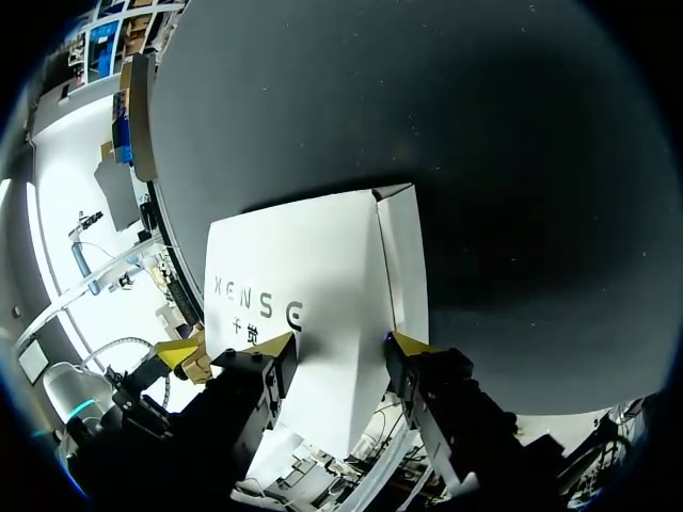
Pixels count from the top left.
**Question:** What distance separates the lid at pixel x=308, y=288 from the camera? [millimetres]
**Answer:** 112 mm

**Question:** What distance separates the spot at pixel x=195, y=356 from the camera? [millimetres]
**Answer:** 1647 mm

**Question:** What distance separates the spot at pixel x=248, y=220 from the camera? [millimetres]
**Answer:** 151 mm

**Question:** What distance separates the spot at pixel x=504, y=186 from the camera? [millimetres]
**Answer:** 85 mm

